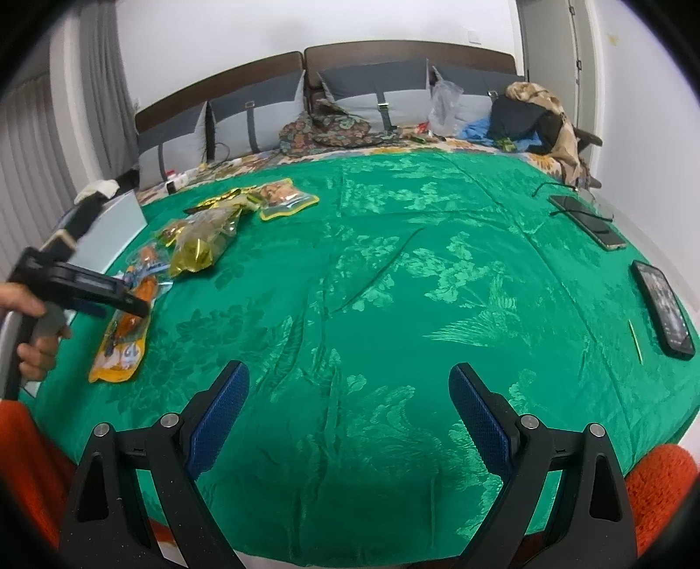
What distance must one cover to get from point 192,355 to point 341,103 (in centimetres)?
134.6

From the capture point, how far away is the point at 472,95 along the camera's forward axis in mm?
1003

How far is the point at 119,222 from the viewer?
0.414m

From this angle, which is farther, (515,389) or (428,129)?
(428,129)

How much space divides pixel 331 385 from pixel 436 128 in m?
1.286

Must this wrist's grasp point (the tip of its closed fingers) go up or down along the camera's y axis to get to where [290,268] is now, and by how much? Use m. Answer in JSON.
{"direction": "up", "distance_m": 0.061}

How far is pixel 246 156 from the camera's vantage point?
4.002 feet

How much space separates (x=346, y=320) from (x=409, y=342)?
0.056 m

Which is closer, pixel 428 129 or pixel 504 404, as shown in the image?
pixel 504 404

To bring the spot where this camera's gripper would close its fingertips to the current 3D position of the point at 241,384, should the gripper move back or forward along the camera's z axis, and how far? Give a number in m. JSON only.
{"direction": "back", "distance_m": 0.026}

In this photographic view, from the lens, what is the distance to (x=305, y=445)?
14.9 centimetres

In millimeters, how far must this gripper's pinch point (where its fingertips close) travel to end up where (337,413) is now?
56

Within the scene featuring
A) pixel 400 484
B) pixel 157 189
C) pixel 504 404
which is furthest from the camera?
pixel 157 189

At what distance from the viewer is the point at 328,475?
13.3cm

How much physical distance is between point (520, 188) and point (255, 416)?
53.3 cm

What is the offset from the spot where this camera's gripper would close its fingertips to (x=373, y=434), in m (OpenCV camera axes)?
(0.015, 0.052, 0.021)

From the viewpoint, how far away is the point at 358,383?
0.587 feet

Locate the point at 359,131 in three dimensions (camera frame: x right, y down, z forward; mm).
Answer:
(56, -682, 1025)

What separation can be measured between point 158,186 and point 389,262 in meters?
1.613

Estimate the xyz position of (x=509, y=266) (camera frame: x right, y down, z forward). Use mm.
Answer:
(173, -26, 250)

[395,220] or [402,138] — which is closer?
[395,220]

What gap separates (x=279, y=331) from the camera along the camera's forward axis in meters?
0.223

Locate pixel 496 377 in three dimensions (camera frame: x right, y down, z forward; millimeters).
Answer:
(106, 61, 164)

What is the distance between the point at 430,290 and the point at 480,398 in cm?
16.4

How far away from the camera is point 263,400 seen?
6.89 inches

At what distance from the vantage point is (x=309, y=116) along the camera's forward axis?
116.7 cm

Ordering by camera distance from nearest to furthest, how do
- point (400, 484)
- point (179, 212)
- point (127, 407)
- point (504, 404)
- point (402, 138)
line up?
point (504, 404), point (400, 484), point (127, 407), point (179, 212), point (402, 138)
